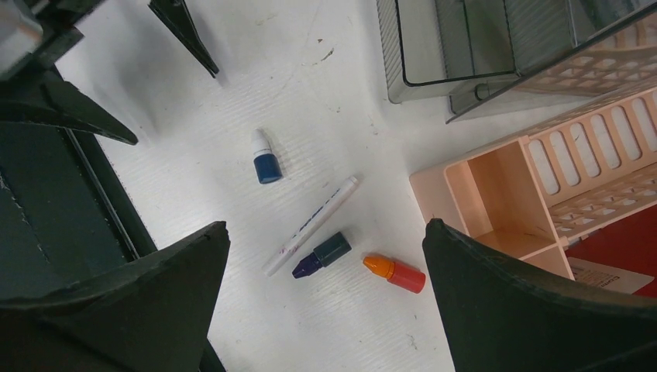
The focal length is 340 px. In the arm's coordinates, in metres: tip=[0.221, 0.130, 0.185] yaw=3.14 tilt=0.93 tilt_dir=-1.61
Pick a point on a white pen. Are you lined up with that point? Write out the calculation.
White pen: at (322, 213)
Where the gripper would land, going straight down: (319, 216)
Error right in the picture ≈ 0.003 m
Error up in the picture ≈ 0.002 m
Picture right, in the arm's axes = (cos(yaw), sin(yaw)) = (cos(3.14), sin(3.14)) = (-1.000, 0.002)
Picture up, in the arm's axes = (-sin(yaw), cos(yaw)) = (-0.002, -1.000)
Move = error right × picture right + error up × picture up = 0.003 × (-1.000, 0.002) + 0.002 × (-0.002, -1.000) = (-0.003, -0.002) m
Target = tip + move = (0.221, 0.130) + (-0.003, -0.002) = (0.218, 0.128) m
Distance to move = √((-0.003)² + (-0.002)²) = 0.004 m
Lined up (within 0.02 m)? 0.004 < 0.02, so yes
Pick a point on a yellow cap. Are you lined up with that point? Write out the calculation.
Yellow cap: at (380, 265)
Where the gripper would land, going straight down: (319, 216)
Error right in the picture ≈ 0.056 m
Error up in the picture ≈ -0.045 m
Picture right, in the arm's axes = (cos(yaw), sin(yaw)) = (cos(3.14), sin(3.14)) = (-1.000, 0.002)
Picture up, in the arm's axes = (-sin(yaw), cos(yaw)) = (-0.002, -1.000)
Move = error right × picture right + error up × picture up = 0.056 × (-1.000, 0.002) + (-0.045) × (-0.002, -1.000) = (-0.056, 0.045) m
Target = tip + move = (0.221, 0.130) + (-0.056, 0.045) = (0.165, 0.175) m
Distance to move = √((-0.056)² + 0.045²) = 0.072 m
Lined up (within 0.02 m)? 0.072 ≥ 0.02, so no
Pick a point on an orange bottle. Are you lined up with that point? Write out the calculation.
Orange bottle: at (402, 275)
Where the gripper would land, going straight down: (319, 216)
Error right in the picture ≈ 0.076 m
Error up in the picture ≈ -0.055 m
Picture right, in the arm's axes = (cos(yaw), sin(yaw)) = (cos(3.14), sin(3.14)) = (-1.000, 0.002)
Picture up, in the arm's axes = (-sin(yaw), cos(yaw)) = (-0.002, -1.000)
Move = error right × picture right + error up × picture up = 0.076 × (-1.000, 0.002) + (-0.055) × (-0.002, -1.000) = (-0.076, 0.055) m
Target = tip + move = (0.221, 0.130) + (-0.076, 0.055) = (0.145, 0.185) m
Distance to move = √((-0.076)² + 0.055²) = 0.094 m
Lined up (within 0.02 m)? 0.094 ≥ 0.02, so no
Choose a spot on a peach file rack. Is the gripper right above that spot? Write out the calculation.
Peach file rack: at (537, 189)
Where the gripper would land, going straight down: (319, 216)
Error right in the picture ≈ 0.159 m
Error up in the picture ≈ 0.021 m
Picture right, in the arm's axes = (cos(yaw), sin(yaw)) = (cos(3.14), sin(3.14)) = (-1.000, 0.002)
Picture up, in the arm's axes = (-sin(yaw), cos(yaw)) = (-0.002, -1.000)
Move = error right × picture right + error up × picture up = 0.159 × (-1.000, 0.002) + 0.021 × (-0.002, -1.000) = (-0.159, -0.021) m
Target = tip + move = (0.221, 0.130) + (-0.159, -0.021) = (0.062, 0.109) m
Distance to move = √((-0.159)² + (-0.021)²) = 0.160 m
Lined up (within 0.02 m)? 0.160 ≥ 0.02, so no
